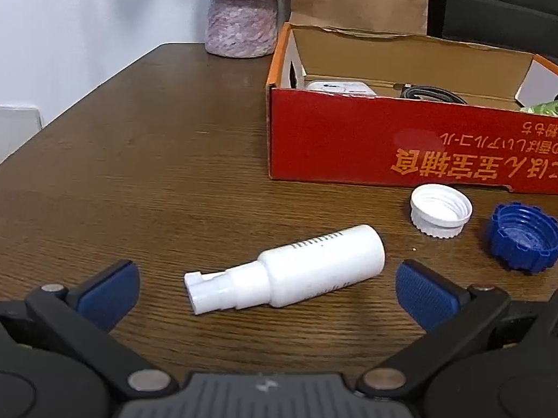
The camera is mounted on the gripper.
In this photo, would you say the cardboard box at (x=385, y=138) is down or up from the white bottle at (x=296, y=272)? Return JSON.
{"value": "up"}

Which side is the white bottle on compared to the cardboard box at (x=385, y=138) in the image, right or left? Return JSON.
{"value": "left"}

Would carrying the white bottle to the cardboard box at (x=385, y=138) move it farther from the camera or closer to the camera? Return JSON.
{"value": "farther"}

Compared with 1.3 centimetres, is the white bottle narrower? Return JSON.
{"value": false}

